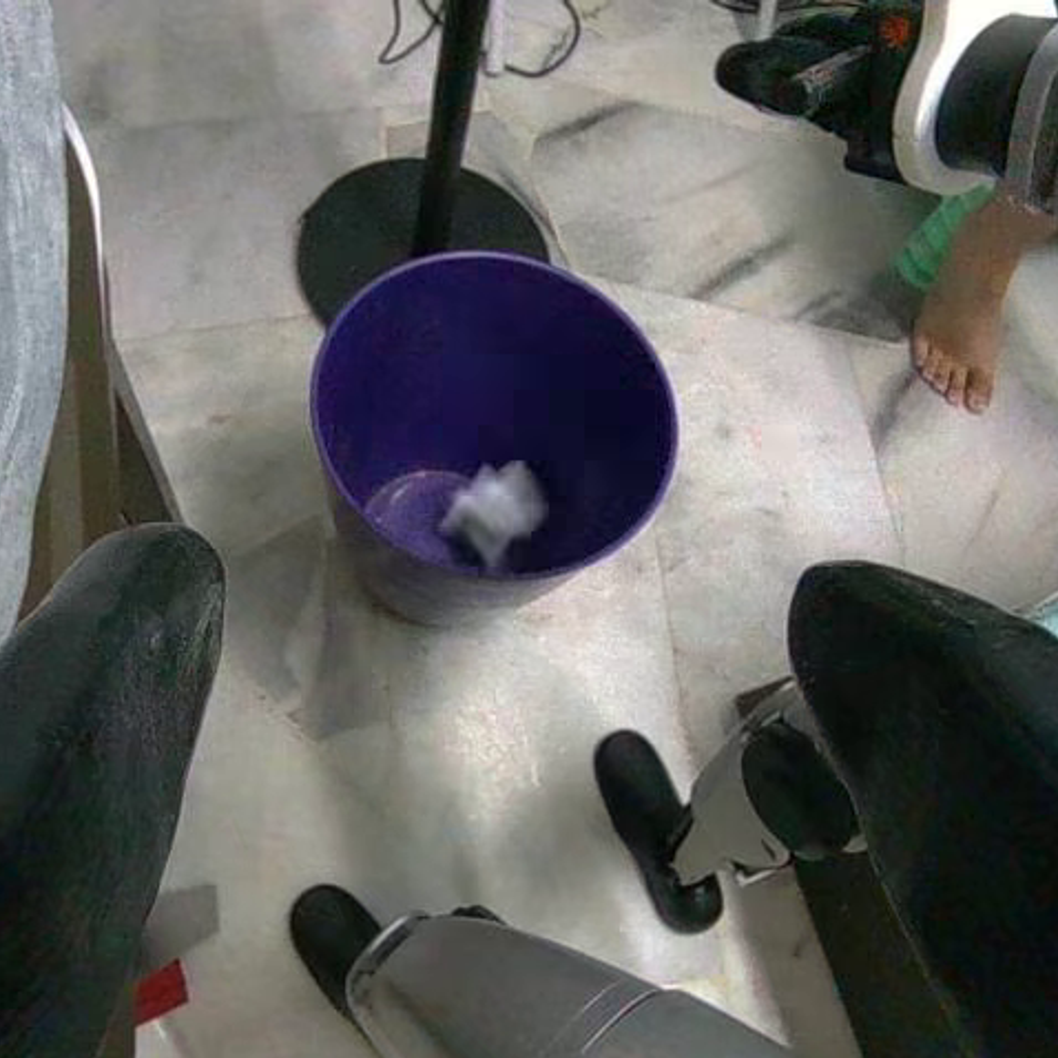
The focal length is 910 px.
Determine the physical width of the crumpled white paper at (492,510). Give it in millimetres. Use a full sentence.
From the image, the width of the crumpled white paper at (492,510) is estimated at 89 millimetres.
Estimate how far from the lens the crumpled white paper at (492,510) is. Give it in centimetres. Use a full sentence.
In camera coordinates, the crumpled white paper at (492,510) has a depth of 85.0 centimetres.
